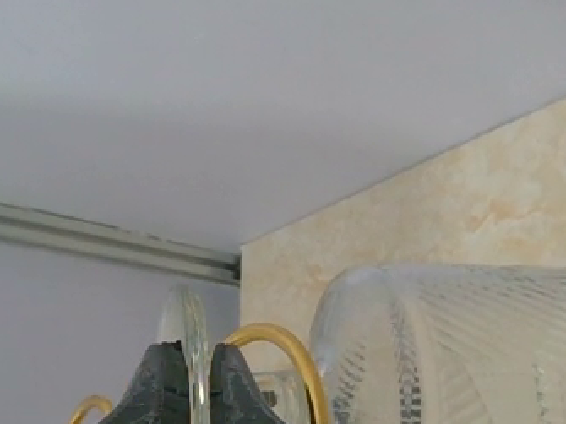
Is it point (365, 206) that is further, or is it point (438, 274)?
point (365, 206)

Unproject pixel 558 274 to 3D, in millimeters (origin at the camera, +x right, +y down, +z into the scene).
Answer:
(62, 14, 171)

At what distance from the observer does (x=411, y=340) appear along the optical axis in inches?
5.77

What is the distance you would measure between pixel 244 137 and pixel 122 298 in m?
0.283

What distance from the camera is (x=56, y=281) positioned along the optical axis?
738mm

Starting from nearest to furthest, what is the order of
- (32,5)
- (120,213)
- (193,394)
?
(193,394), (32,5), (120,213)

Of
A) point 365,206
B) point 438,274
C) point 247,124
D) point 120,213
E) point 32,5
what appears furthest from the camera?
point 120,213

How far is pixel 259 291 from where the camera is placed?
774 mm

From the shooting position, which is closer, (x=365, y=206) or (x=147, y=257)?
(x=365, y=206)

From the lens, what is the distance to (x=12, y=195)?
685 mm

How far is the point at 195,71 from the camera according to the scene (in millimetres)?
501

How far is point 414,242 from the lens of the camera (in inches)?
23.86

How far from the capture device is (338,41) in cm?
47.2

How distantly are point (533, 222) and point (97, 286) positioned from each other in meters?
0.449

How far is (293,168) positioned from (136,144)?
13.7 centimetres

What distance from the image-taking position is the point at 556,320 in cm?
15.6

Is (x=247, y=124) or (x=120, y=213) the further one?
(x=120, y=213)

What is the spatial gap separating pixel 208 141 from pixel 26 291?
0.895 feet

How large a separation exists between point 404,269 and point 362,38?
0.330 m

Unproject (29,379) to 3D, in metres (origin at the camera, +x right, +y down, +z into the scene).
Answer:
(-0.251, 0.165, 0.693)

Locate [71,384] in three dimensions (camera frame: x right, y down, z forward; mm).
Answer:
(-215, 175, 717)

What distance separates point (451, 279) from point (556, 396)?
3.2 centimetres

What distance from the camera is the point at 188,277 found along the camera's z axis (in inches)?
32.72
